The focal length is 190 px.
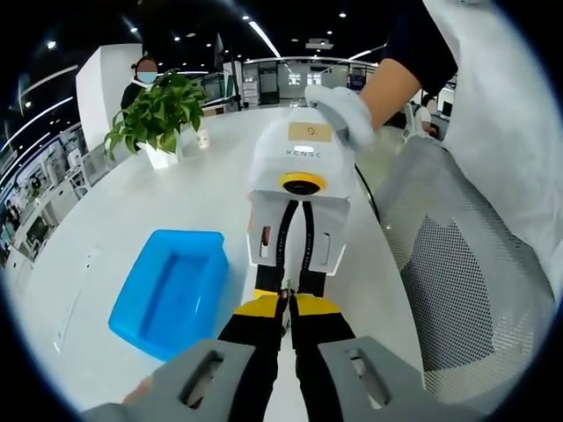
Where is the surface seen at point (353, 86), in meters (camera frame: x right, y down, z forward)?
(2.148, -3.982, 4.642)

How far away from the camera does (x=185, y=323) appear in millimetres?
172

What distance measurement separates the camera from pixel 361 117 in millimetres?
98

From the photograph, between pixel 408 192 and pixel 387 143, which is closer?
pixel 408 192

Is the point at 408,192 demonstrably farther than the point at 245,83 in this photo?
No

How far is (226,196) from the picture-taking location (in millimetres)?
387

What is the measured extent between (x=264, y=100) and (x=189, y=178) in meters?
5.901

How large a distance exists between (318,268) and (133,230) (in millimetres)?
398

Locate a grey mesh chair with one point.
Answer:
[457, 290]

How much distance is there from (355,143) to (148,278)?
0.951 ft

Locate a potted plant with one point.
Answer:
(158,120)

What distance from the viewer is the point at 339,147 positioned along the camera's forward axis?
0.322ft

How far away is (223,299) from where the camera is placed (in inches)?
8.17

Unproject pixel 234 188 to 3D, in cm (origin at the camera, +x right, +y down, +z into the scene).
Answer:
(-11.6, -5.3, 41.1)

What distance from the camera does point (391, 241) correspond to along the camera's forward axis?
289mm

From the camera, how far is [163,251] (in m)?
0.237

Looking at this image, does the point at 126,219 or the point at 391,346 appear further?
the point at 126,219

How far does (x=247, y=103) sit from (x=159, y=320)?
6.322 metres

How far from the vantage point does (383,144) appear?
10.027ft
